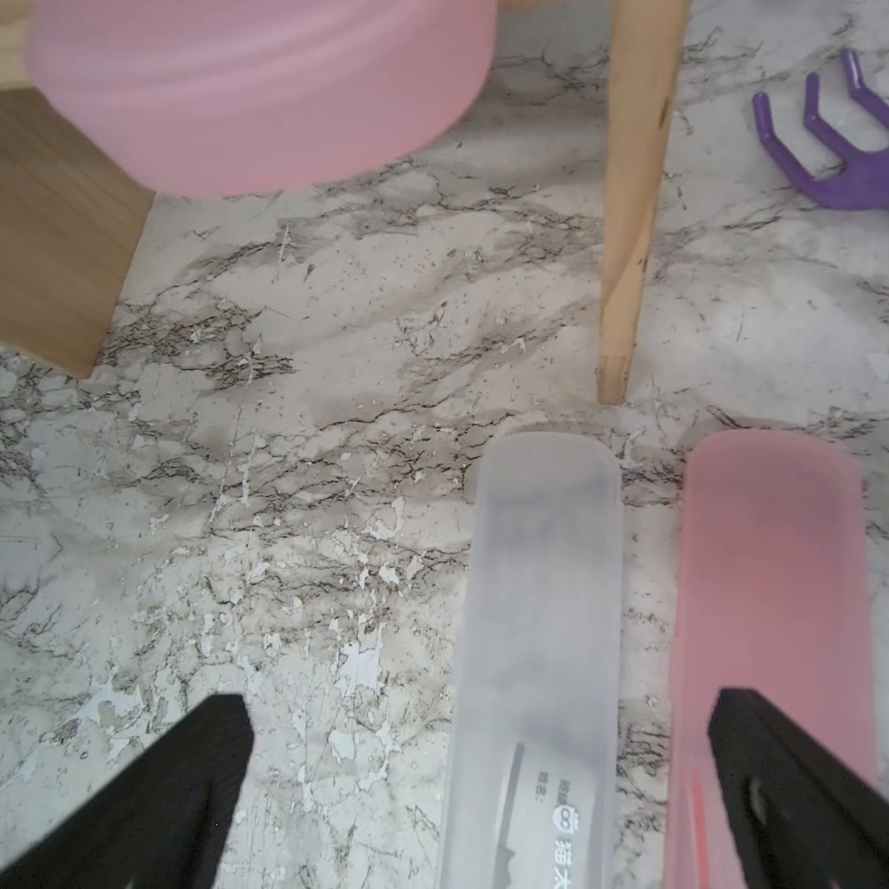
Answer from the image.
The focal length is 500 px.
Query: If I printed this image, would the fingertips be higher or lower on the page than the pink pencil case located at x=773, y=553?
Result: lower
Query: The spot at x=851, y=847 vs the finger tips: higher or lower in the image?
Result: lower
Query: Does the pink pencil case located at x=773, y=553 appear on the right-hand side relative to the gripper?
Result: yes
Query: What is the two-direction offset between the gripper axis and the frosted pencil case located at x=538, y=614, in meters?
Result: right 0.035 meters; down 0.100 meters
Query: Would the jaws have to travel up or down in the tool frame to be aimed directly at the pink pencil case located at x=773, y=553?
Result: down
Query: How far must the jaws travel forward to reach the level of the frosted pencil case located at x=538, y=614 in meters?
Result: approx. 0.129 meters
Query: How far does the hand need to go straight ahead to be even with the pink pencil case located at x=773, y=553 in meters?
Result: approx. 0.128 meters
